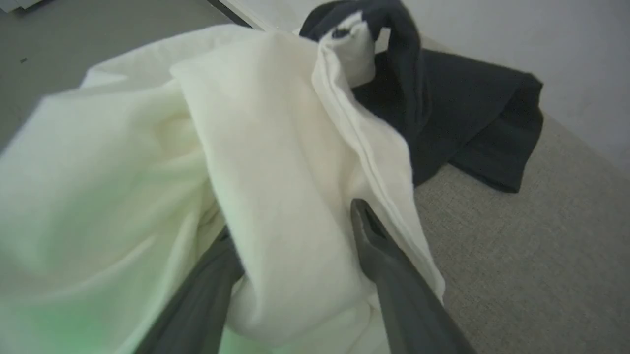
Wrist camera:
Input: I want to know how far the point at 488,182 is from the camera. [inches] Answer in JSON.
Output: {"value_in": 7}
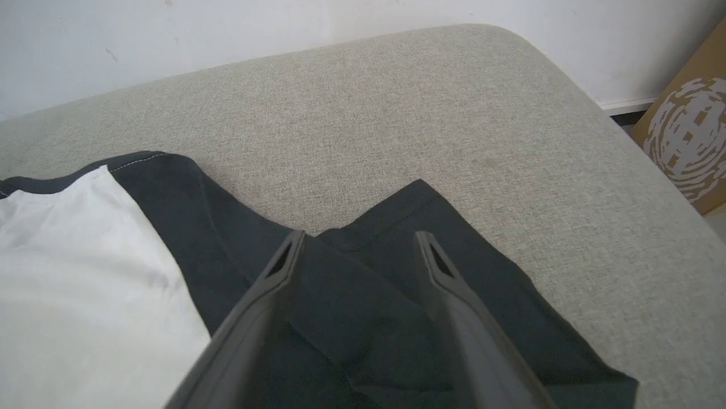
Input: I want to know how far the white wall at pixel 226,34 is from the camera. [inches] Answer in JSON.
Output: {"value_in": 16}
